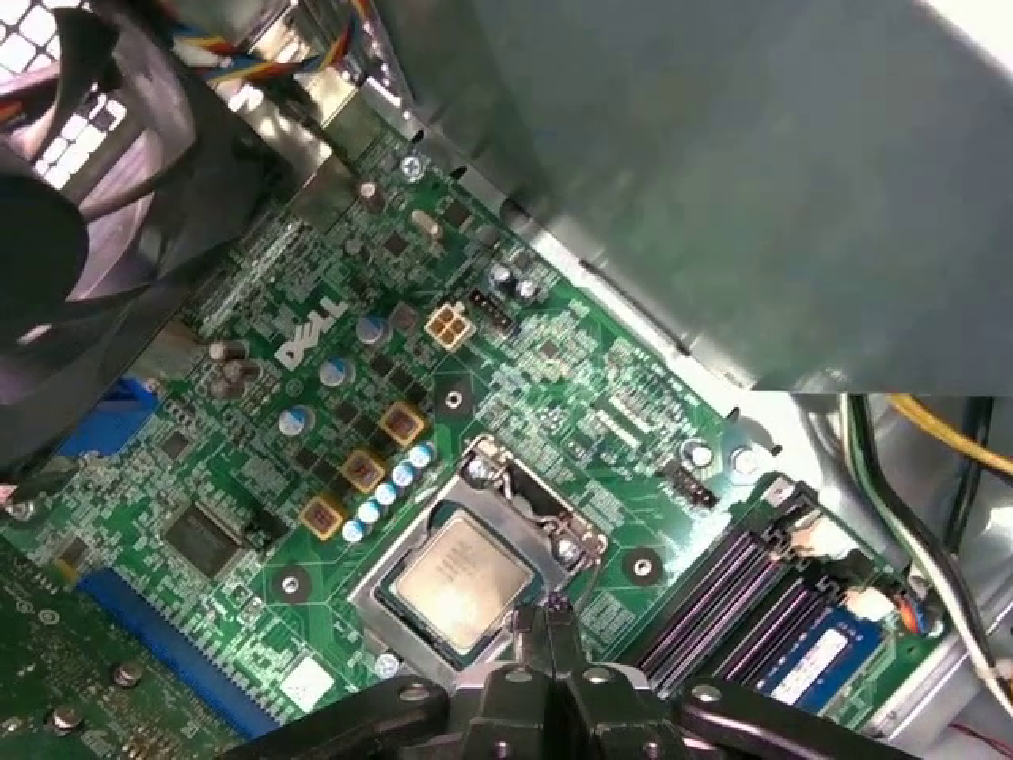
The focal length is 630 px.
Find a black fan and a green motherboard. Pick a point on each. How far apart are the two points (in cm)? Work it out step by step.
Black fan: at (192, 154), depth ≈ 11.9 cm
Green motherboard: at (399, 331), depth ≈ 19.0 cm
Difference across the image ≈ 3.9 cm
Depth difference = 19.0 − 11.9 = 7.1 cm
Total distance = √(difference across the image² + depth difference²) = √(3.9² + 7.1²) = 8.1 cm
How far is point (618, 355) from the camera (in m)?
0.188
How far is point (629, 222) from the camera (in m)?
0.137
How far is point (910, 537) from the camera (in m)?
0.180
